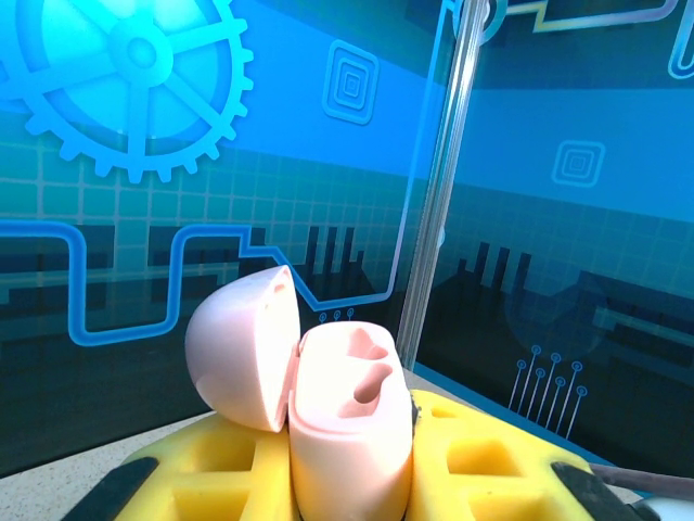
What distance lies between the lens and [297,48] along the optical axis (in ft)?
2.003

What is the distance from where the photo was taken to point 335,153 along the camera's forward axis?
71.0cm

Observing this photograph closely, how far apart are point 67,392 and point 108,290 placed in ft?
0.434

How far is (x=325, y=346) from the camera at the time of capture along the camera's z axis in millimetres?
90

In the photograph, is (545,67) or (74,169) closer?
(74,169)

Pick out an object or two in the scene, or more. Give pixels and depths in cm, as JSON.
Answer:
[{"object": "blue wall", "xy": [142, 65], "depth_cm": 47.8}, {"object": "metal post", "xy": [439, 195], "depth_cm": 89.7}, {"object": "lid", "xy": [241, 352], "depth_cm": 6.4}]

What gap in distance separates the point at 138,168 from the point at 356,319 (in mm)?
501

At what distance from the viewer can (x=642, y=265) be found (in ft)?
2.185

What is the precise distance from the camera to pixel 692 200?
619 millimetres

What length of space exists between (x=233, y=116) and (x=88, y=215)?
0.727 feet

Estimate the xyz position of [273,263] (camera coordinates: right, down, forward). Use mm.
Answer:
(-117, 5, 675)

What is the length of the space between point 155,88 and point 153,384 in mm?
388

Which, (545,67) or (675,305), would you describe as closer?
(675,305)

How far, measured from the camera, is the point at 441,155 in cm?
88.3

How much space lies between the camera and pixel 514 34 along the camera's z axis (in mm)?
791

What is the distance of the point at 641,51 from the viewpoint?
657 millimetres

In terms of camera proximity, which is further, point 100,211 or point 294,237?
point 294,237

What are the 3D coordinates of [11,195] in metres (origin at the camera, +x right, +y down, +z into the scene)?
(-0.341, -0.065, 0.424)
